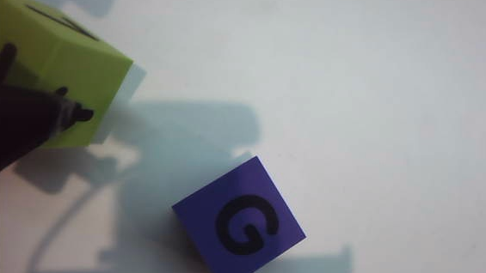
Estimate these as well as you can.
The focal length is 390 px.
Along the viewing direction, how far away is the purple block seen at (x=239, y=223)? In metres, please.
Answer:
0.198 metres
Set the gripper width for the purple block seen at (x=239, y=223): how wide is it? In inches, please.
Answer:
1.9 inches
